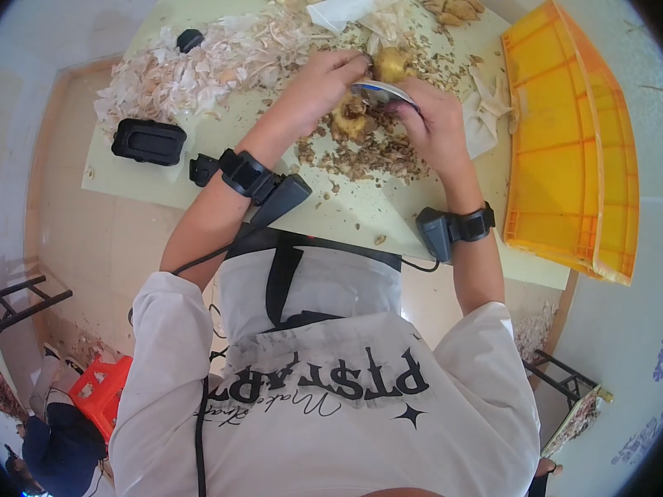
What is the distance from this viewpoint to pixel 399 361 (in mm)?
289

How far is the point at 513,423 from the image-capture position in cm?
14.7

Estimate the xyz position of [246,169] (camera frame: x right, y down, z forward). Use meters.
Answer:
(-0.078, -0.072, 0.216)

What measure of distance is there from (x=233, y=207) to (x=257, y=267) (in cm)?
21.5

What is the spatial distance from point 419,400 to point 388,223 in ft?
0.708

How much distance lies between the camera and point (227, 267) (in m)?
0.453

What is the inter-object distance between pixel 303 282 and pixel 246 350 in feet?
0.489

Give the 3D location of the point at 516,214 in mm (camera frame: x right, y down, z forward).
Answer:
(296, -51, 325)

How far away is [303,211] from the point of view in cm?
30.0

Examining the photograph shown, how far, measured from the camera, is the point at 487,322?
268mm

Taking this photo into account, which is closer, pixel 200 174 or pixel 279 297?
pixel 200 174

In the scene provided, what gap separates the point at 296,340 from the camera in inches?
14.29

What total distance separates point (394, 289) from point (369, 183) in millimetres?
234

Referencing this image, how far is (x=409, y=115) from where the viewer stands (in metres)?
0.199

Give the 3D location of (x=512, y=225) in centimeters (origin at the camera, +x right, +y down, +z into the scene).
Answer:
(29.1, -3.3, 33.3)

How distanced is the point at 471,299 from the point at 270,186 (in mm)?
299

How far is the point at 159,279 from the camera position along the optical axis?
0.769ft

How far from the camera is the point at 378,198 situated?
31.2cm

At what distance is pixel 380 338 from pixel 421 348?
0.243ft

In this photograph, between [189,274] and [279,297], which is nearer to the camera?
[189,274]
